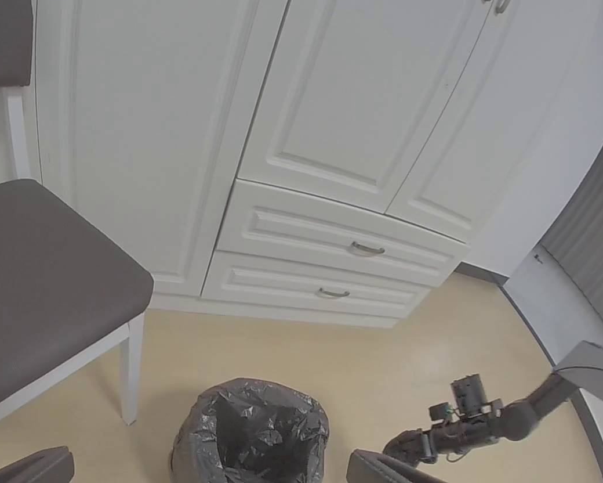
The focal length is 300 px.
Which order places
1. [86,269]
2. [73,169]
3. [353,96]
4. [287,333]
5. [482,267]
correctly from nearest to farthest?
1. [86,269]
2. [73,169]
3. [353,96]
4. [287,333]
5. [482,267]

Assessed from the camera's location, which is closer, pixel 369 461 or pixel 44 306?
pixel 369 461

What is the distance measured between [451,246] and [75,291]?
3.296 feet

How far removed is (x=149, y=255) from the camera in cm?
66.2

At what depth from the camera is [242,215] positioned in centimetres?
67.5

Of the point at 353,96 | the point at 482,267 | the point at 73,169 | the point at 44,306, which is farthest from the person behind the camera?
the point at 482,267

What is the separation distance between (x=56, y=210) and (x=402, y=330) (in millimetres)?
1264

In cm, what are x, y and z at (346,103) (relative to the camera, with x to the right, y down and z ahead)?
(9.8, -27.5, 60.7)

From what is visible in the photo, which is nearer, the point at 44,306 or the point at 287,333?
the point at 44,306

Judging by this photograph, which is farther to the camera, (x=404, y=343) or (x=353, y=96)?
(x=404, y=343)

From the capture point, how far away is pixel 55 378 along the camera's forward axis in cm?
22.8

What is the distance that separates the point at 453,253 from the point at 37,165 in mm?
1147

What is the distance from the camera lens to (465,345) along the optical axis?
1.413 m

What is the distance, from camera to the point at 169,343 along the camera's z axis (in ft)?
2.345

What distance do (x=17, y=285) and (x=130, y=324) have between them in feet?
0.485

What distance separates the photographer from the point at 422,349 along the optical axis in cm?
121.7

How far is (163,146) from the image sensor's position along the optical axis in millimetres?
532

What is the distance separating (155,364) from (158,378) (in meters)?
0.041

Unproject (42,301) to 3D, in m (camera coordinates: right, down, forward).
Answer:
(-0.257, 0.050, 0.223)

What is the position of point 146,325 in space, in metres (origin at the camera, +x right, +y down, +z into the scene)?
(-0.421, 0.227, 0.728)

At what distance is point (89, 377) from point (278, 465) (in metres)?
0.483

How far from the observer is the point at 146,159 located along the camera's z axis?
0.533 m

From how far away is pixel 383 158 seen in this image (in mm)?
711
